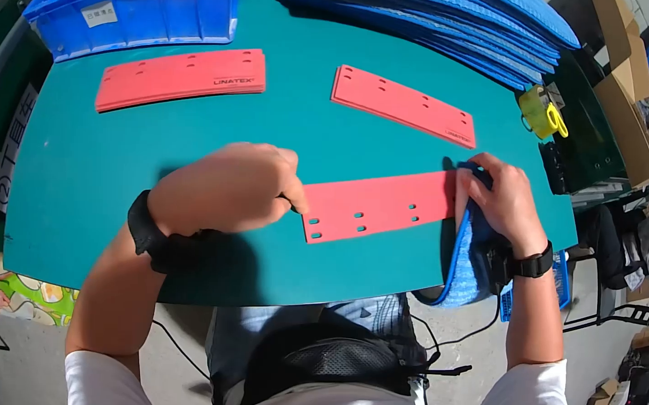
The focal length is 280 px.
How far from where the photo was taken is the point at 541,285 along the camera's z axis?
0.229 meters

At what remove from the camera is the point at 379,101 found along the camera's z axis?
343 mm

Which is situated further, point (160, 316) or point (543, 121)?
point (160, 316)

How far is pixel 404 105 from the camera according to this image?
13.92 inches

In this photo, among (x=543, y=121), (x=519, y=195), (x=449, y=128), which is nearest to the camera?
(x=519, y=195)

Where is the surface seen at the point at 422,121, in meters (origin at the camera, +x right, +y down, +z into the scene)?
(0.134, -0.109, 0.354)

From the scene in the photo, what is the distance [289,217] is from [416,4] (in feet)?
1.168

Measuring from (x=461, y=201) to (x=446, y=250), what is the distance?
6.4 cm

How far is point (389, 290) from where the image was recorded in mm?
305

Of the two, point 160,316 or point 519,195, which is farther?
point 160,316

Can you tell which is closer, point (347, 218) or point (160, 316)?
point (347, 218)

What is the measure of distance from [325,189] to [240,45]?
0.231 m

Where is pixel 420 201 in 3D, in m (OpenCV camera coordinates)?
(0.118, 0.000, 0.330)

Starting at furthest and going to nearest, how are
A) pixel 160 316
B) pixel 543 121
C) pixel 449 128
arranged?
pixel 160 316
pixel 543 121
pixel 449 128

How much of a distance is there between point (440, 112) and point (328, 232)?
0.244m

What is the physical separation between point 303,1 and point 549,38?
46.3 centimetres

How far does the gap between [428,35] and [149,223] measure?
0.464 meters

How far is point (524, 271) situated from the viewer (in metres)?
0.241

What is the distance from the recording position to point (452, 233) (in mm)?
326

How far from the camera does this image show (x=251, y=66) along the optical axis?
303mm

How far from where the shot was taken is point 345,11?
0.343 metres

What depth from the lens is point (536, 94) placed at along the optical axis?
0.420 m

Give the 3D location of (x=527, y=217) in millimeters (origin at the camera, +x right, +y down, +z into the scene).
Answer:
(216, 20, 241)
